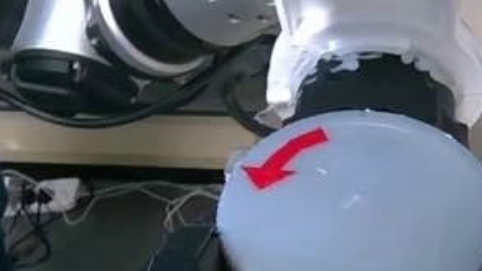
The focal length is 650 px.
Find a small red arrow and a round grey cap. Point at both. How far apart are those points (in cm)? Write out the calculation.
Small red arrow: at (273, 171), depth ~ 12.9 cm
Round grey cap: at (361, 219), depth ~ 12.0 cm
Gap across the image ~ 1.9 cm
Depth gap = 12.9 - 12.0 = 0.9 cm
Straight-line distance = sqrt(gap across the image**2 + depth gap**2) = sqrt(1.9**2 + 0.9**2) = 2.1 cm
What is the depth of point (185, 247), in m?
0.110
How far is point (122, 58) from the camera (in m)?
0.320
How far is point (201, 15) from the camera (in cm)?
28.5
